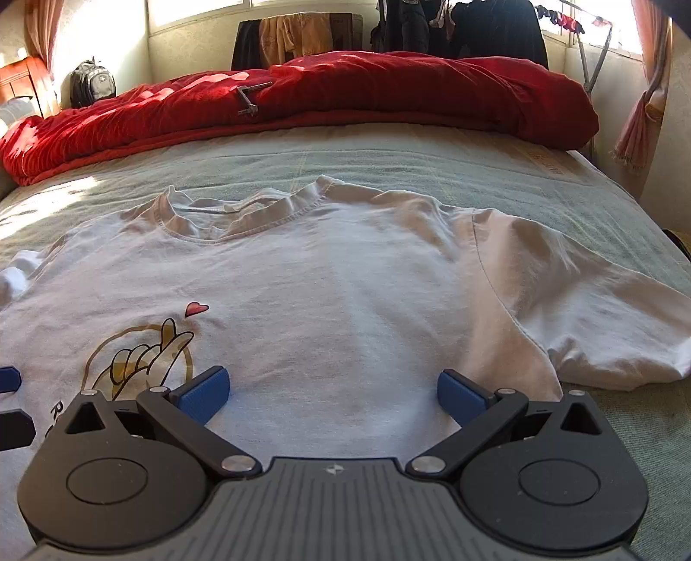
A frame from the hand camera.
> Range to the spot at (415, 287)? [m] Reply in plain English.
From where the picture was taken, the spot at (415, 287) is about 0.190 m away.
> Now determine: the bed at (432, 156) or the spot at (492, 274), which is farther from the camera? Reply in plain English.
Comparing the spot at (492, 274) and the bed at (432, 156), the more distant object is the bed at (432, 156).
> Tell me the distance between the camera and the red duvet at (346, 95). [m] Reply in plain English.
The distance between the camera and the red duvet at (346, 95) comes out to 0.512 m.
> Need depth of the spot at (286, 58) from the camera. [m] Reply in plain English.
The spot at (286, 58) lies at roughly 1.275 m from the camera.
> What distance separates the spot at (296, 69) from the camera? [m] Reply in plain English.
In camera coordinates, the spot at (296, 69) has a depth of 0.535 m.
